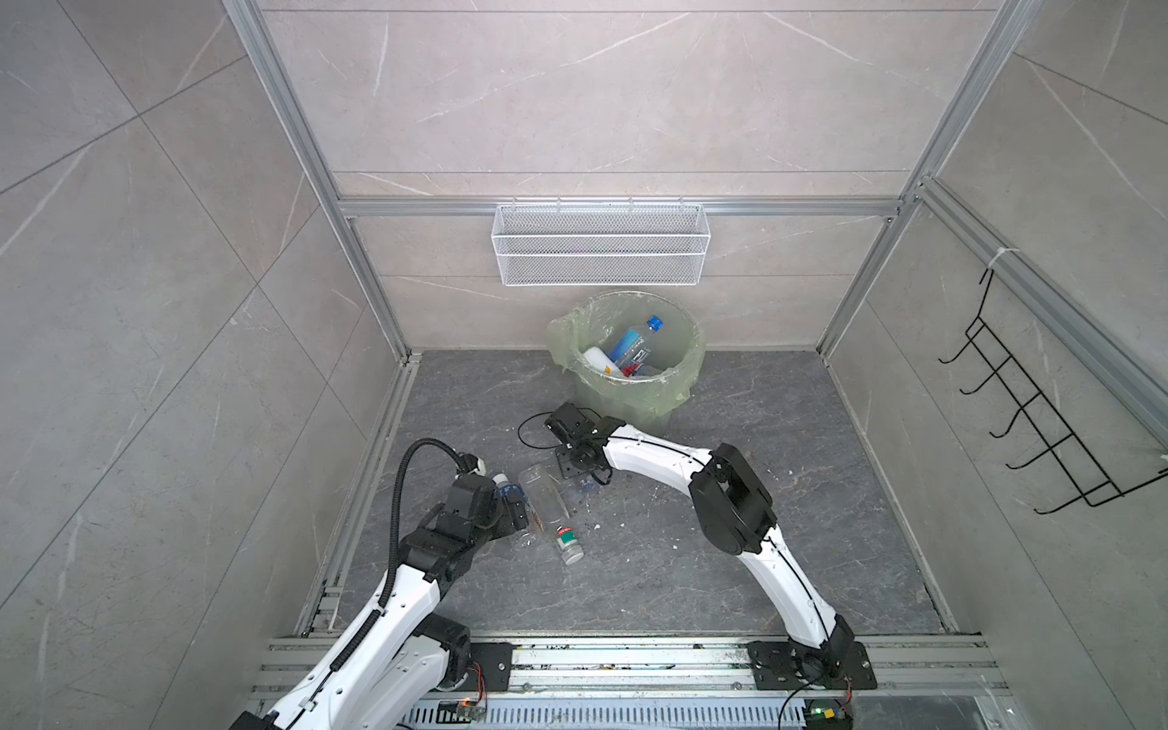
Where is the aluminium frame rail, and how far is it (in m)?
(249, 19), 0.683 m
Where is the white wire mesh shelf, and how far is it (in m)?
(532, 250), 0.952 m
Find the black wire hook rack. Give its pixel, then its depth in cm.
(1097, 487), 58.8 cm
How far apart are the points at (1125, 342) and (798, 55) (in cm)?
63.0
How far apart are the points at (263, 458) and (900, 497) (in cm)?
128.8
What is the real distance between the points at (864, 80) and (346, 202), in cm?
100.8
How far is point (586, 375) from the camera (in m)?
0.812
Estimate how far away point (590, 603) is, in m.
0.821
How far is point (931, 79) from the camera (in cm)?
77.1
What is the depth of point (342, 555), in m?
0.900
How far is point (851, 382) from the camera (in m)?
1.186
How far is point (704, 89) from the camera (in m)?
0.776
